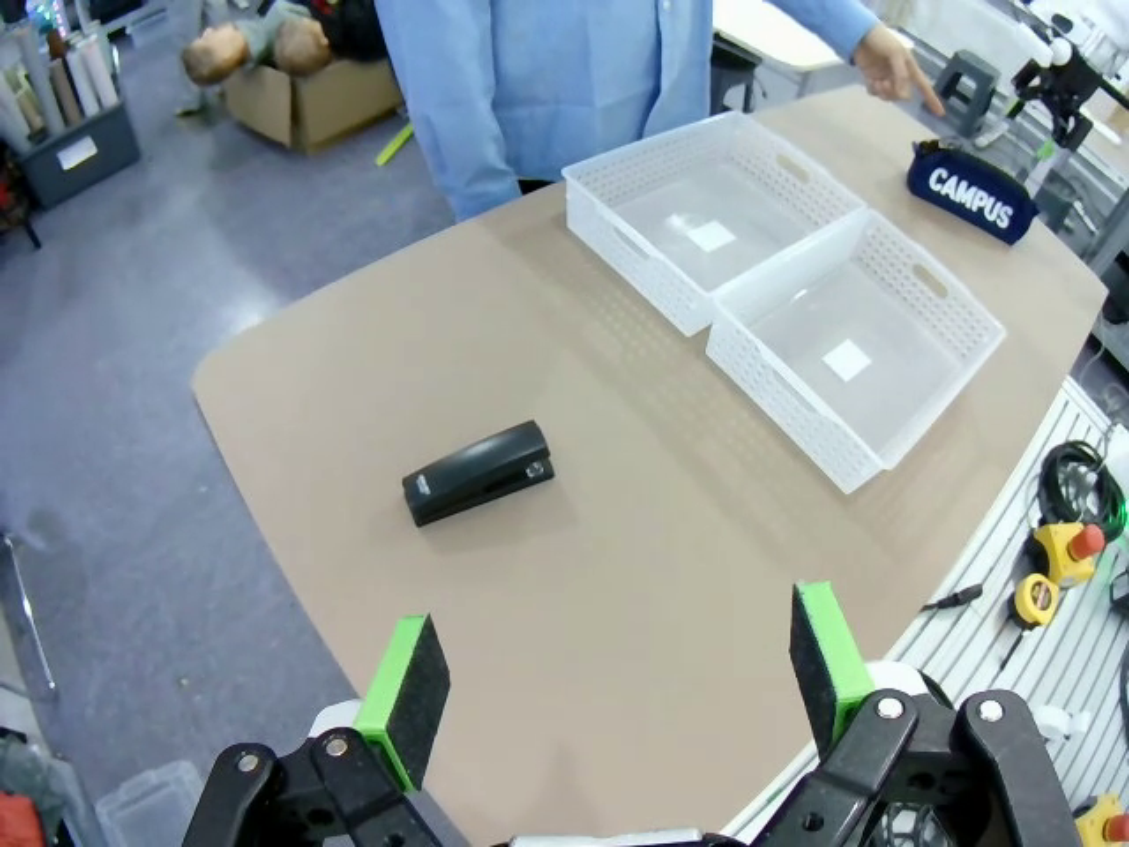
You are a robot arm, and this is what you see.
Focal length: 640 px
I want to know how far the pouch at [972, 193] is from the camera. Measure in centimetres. Estimated at 77.6 centimetres.
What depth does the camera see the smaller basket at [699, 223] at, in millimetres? Somewhere near 707 millimetres.
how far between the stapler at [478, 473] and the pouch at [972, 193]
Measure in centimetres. Somewhere around 83.2 centimetres.
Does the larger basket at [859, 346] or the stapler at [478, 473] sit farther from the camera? The larger basket sits farther back.
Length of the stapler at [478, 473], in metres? About 0.114 metres, I think.
